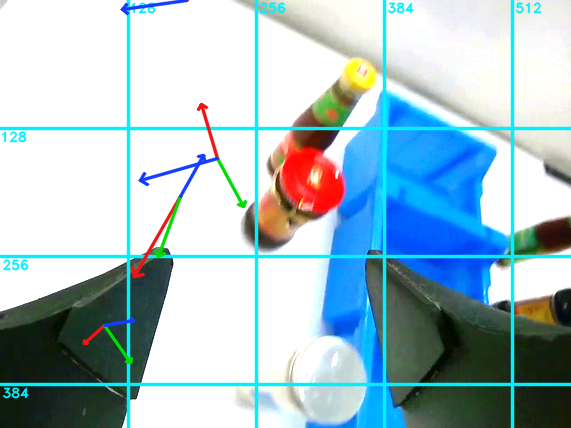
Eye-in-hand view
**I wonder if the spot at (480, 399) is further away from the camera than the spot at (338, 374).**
no

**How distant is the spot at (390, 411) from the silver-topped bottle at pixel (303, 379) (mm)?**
241 mm

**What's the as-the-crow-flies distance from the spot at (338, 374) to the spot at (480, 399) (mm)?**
202 mm

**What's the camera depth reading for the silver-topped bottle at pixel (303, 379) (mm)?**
243 mm

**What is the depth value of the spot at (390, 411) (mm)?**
416 mm

